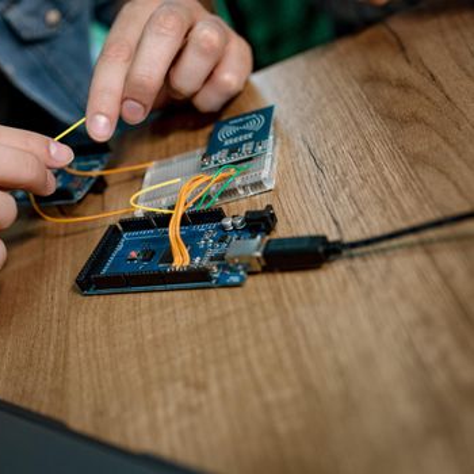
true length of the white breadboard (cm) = 7.6
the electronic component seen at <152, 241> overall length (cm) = 10.6
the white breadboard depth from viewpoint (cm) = 55.8
